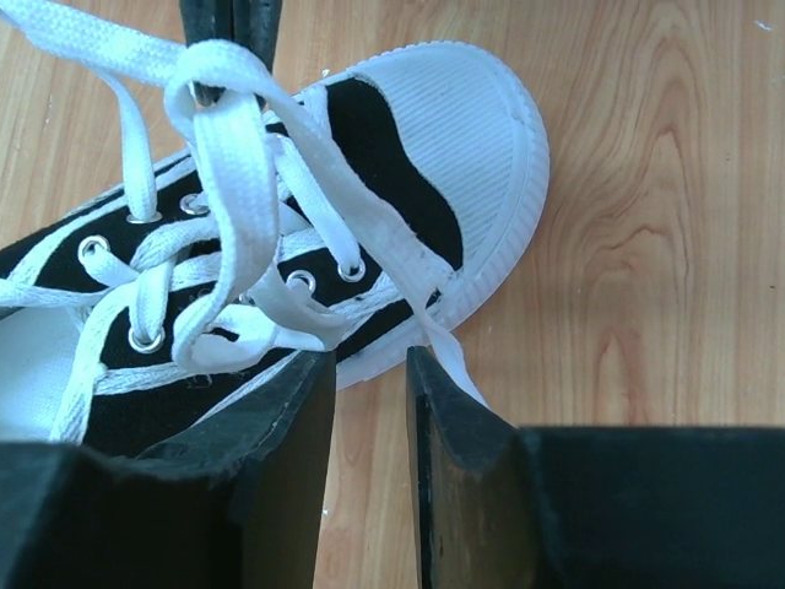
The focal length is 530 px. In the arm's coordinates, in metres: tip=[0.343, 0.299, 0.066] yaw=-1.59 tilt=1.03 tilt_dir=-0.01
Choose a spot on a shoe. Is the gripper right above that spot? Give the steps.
Shoe: at (328, 232)
Where the gripper would land: (372, 356)
Gap right in the picture ≈ -0.012 m
Gap up in the picture ≈ 0.036 m
Picture right, in the arm's axes = (cos(yaw), sin(yaw)) = (cos(-1.59), sin(-1.59)) = (-0.019, -1.000)
Picture up, in the arm's axes = (-sin(yaw), cos(yaw)) = (1.000, -0.019)
Move = gap right · picture right + gap up · picture up = -0.012 · (-0.019, -1.000) + 0.036 · (1.000, -0.019) = (0.036, 0.011) m
New position = tip + move = (0.343, 0.299) + (0.036, 0.011) = (0.379, 0.310) m
Distance to move = √(0.036² + 0.011²) = 0.038 m
Lined up (within 0.02 m)? 0.038 ≥ 0.02, so no
